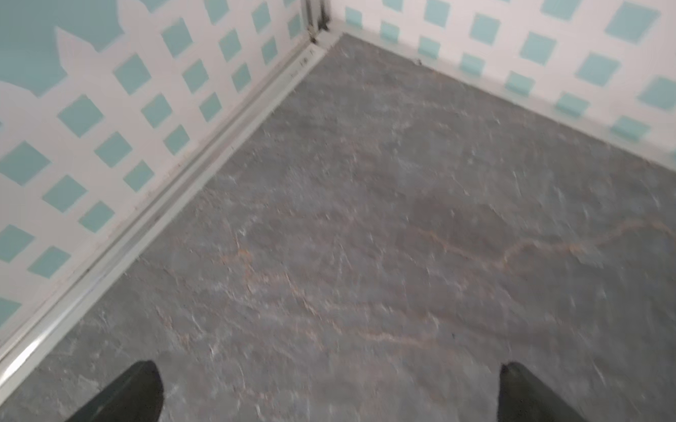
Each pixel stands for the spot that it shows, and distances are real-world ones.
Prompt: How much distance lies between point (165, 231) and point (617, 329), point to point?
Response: 410 millimeters.

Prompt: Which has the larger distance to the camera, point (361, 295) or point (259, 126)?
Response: Point (259, 126).

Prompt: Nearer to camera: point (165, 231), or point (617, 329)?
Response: Point (617, 329).

